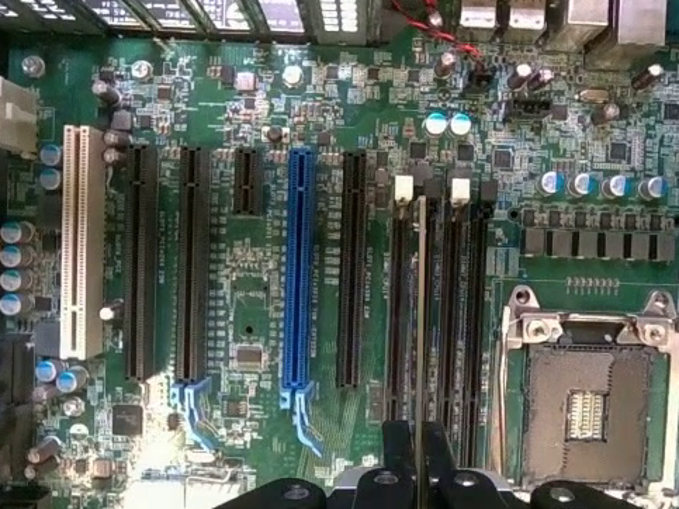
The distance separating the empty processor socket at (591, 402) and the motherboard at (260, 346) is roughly 0.133 meters.
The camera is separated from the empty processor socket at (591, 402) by 0.212 meters.
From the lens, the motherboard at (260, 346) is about 0.219 meters away.
